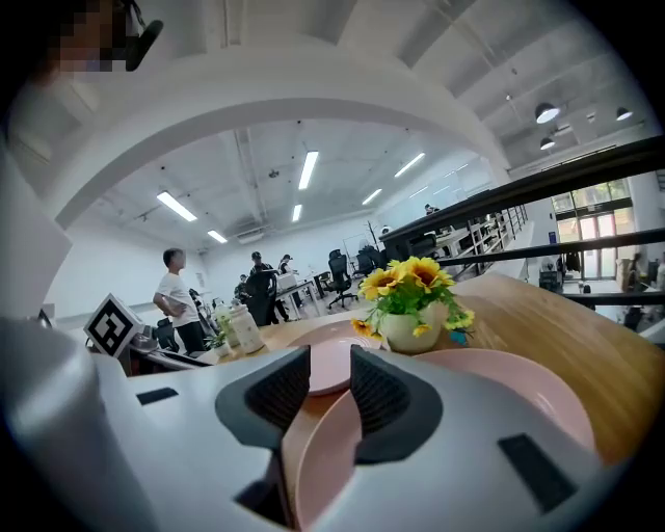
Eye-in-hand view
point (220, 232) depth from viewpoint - 475 cm
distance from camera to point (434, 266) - 26 cm
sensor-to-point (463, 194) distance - 353 cm
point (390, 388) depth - 6 cm
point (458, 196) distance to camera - 368 cm
